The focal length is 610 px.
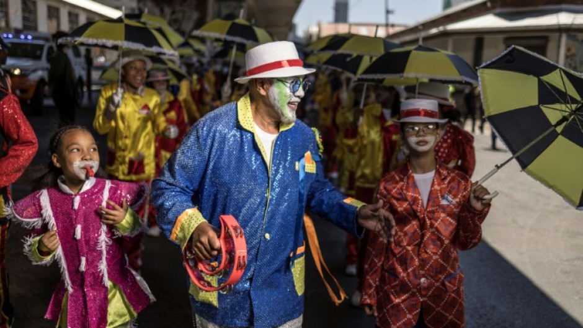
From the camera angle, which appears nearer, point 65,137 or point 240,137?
point 240,137

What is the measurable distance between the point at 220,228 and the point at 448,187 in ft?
4.92

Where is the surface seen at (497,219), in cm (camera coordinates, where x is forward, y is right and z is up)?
(926, 312, -84)

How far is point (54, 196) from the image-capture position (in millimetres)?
3588

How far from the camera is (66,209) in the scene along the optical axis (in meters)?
3.55

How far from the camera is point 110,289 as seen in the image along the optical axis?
3.61 meters

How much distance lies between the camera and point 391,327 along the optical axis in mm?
3607

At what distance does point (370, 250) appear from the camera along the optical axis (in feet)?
12.6

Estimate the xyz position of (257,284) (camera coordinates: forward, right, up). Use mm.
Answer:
(2855, -158, -563)

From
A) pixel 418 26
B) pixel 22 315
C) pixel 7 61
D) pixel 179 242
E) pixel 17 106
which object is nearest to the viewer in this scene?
pixel 179 242

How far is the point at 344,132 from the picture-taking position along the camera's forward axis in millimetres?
8820

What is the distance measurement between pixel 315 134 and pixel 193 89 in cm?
1024

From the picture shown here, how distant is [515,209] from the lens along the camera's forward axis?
990 cm

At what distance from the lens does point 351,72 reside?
707cm

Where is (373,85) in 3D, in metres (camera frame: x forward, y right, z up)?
(6.42, 0.86, 0.82)

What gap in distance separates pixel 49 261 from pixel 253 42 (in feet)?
18.6

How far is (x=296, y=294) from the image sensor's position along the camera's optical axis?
9.98 ft

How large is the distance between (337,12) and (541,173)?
68121mm

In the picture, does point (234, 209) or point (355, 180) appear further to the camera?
point (355, 180)

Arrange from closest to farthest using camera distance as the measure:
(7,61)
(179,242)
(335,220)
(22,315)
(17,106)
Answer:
(179,242), (335,220), (17,106), (22,315), (7,61)

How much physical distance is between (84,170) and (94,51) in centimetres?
2614

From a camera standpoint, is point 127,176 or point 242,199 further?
point 127,176

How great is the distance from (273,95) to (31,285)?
375cm
